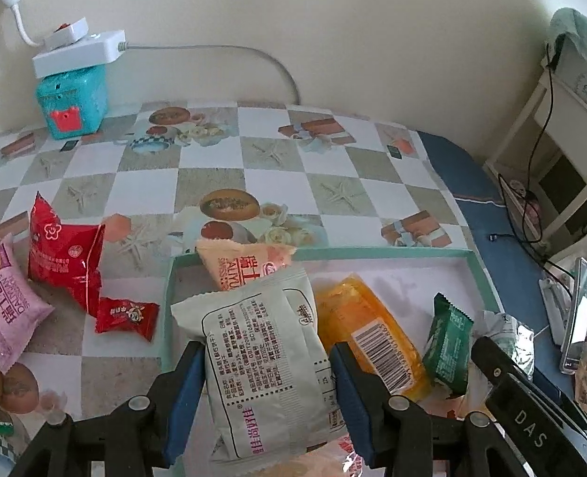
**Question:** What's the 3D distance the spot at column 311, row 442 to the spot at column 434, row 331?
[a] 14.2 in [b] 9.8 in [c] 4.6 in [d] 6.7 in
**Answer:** d

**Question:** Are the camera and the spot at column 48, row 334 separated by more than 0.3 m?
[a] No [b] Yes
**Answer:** a

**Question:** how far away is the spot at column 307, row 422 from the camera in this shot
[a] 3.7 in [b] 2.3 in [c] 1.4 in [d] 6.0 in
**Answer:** a

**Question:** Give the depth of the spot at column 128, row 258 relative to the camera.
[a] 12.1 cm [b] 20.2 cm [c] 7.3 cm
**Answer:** b

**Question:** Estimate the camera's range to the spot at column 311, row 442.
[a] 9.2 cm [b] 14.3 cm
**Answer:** a

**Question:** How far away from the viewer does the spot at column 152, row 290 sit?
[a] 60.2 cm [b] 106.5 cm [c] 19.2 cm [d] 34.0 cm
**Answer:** c

